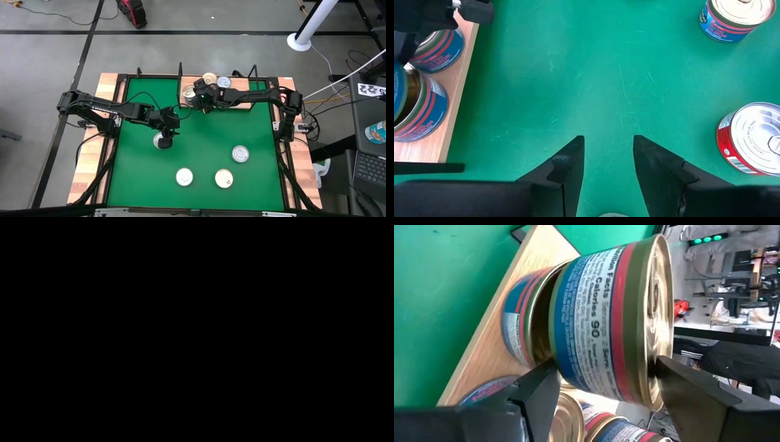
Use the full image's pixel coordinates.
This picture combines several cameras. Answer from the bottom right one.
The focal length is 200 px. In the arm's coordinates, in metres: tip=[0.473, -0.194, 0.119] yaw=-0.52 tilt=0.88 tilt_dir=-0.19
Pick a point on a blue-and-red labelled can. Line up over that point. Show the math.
Blue-and-red labelled can: pixel (605, 324)
Spot straight below the gripper: (507, 343)
Gap right in the picture ≈ -0.021 m (measured in the arm's xy plane; from this camera angle, the point appears right of the landing spot)
Gap up in the picture ≈ 0.025 m
Picture right, in the arm's axes = (cos(yaw), sin(yaw)) = (cos(-0.52), sin(-0.52)) = (0.868, -0.497)
Picture up, in the arm's axes = (-sin(yaw), cos(yaw)) = (0.497, 0.868)
Move = gap right × picture right + gap up × picture up = -0.021 × (0.868, -0.497) + 0.025 × (0.497, 0.868) = (-0.006, 0.032) m
Target = tip + move = (0.473, -0.194) + (-0.006, 0.032) = (0.467, -0.162) m
Length of the move = √((-0.006)² + 0.032²) = 0.033 m
Lined up to begin with (within 0.02 m)? 0.033 ≥ 0.02, so no
